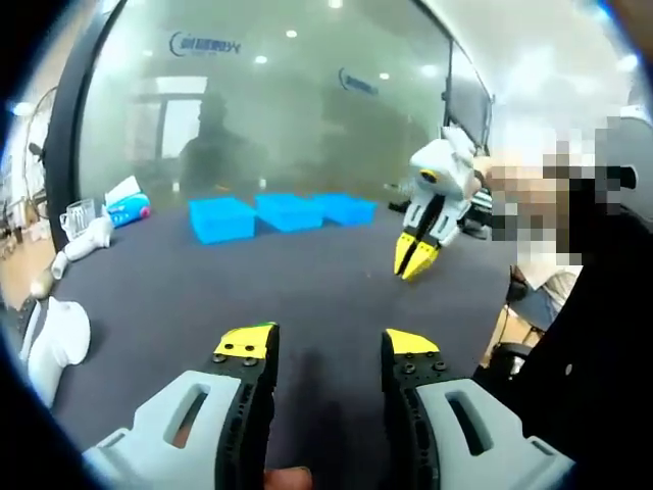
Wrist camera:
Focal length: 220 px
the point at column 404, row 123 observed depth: 100.0 centimetres.
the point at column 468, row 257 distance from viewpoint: 44.1 centimetres.
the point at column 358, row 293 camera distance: 27.1 centimetres.
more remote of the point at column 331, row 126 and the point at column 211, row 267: The point at column 331, row 126.
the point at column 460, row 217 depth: 24.4 centimetres.
